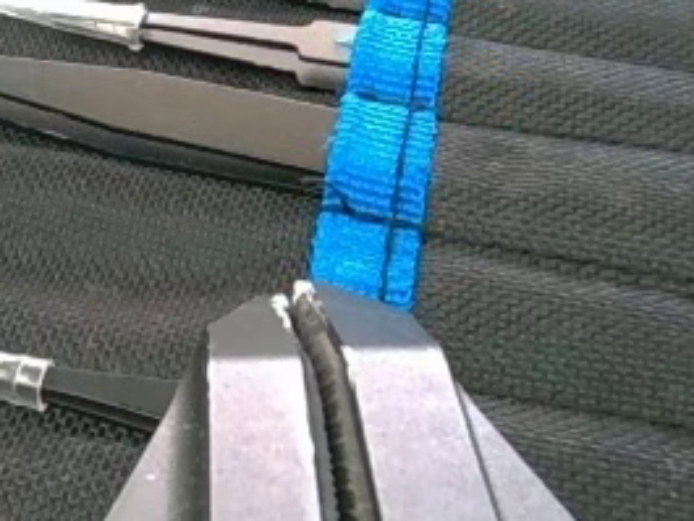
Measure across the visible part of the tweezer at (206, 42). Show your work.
Actual size ≈ 4.8 cm
Edges: (51, 27), (350, 57)
Size in pixels = √((350 - 51)² + (57 - 27)²) = 301 px
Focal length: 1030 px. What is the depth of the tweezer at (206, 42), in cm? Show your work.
Distance from the camera = focal length × actual size / size in pixels = 1030 × 4.8 / 301 = 16.4 cm
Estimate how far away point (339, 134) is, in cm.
13.8
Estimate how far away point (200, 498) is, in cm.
6.6
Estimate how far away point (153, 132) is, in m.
0.139
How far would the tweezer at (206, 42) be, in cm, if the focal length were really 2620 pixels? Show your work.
Distance from the camera = focal length × actual size / size in pixels = 2620 × 4.8 / 301 = 41.8 cm
